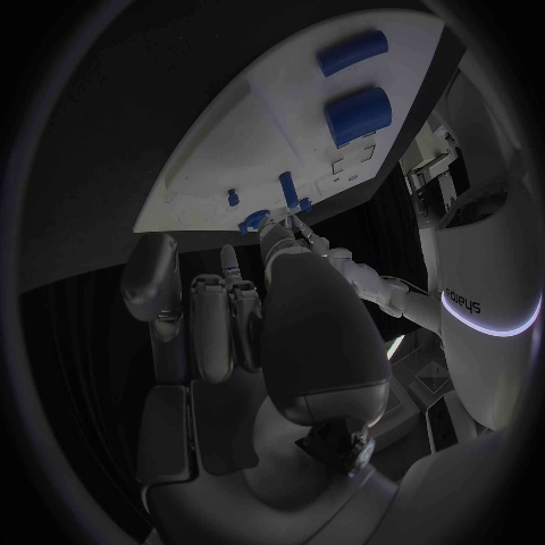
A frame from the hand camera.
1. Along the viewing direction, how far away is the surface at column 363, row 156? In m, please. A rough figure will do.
Around 0.17 m.
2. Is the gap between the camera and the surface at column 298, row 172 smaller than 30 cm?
Yes.
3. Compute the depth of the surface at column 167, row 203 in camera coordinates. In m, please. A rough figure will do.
Around 0.16 m.
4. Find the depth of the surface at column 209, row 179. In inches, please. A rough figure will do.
Around 6 in.
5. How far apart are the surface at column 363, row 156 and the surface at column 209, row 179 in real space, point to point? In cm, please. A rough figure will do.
Around 21 cm.
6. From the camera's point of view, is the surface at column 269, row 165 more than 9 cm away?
Yes.
